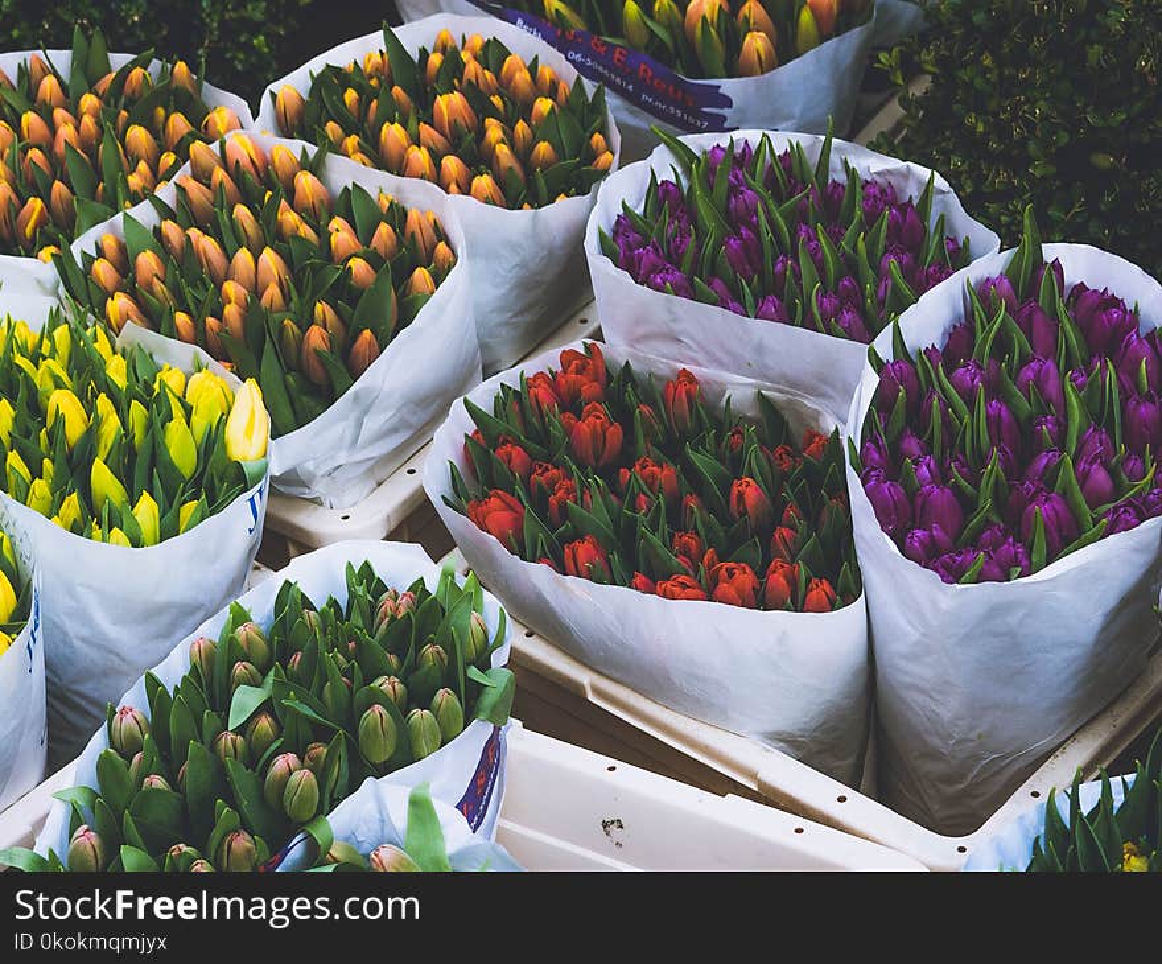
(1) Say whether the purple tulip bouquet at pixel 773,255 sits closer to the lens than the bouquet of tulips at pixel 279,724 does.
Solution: No.
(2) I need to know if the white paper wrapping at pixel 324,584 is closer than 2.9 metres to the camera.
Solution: Yes.
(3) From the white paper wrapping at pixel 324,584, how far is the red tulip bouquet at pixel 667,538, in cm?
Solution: 23.2
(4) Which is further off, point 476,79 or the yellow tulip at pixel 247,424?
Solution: point 476,79
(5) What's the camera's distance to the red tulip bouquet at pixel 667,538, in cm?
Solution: 156.5
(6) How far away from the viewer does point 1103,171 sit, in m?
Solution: 1.794
